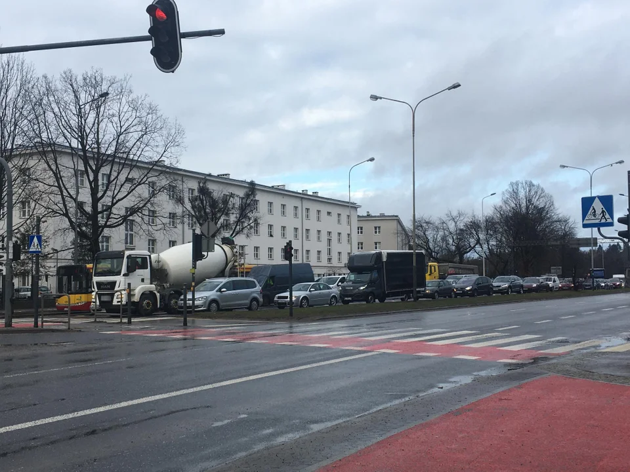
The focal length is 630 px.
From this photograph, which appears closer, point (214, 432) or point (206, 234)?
point (214, 432)

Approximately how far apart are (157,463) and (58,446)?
127cm

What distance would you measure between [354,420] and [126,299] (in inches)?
939

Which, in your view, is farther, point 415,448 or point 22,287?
point 22,287

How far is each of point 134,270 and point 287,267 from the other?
33.9ft

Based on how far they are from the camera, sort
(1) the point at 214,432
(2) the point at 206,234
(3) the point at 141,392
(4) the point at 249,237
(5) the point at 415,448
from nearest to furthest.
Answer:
(5) the point at 415,448 → (1) the point at 214,432 → (3) the point at 141,392 → (2) the point at 206,234 → (4) the point at 249,237

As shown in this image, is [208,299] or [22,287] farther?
[22,287]

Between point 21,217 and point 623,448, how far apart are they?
47527 millimetres

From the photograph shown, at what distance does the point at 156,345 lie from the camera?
1574cm

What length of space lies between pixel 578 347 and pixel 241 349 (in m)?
7.90

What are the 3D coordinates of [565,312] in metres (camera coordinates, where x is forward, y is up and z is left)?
(28.05, -3.38, -11.07)

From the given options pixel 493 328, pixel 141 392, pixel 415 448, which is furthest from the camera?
pixel 493 328

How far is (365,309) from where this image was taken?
95.0 ft

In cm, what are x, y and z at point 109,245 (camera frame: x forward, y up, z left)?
(6059, -91, 1958)

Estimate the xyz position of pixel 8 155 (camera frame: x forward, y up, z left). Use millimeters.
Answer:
(33438, 4271, 16133)

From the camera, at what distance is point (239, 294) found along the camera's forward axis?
31328mm

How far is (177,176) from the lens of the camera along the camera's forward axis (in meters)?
69.4

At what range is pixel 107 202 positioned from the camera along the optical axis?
188ft

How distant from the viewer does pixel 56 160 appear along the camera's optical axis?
39.3 meters

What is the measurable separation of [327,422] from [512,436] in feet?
7.09

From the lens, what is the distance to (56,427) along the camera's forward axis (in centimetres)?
716

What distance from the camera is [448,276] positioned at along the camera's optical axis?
6119 centimetres

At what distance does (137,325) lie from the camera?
23438 millimetres
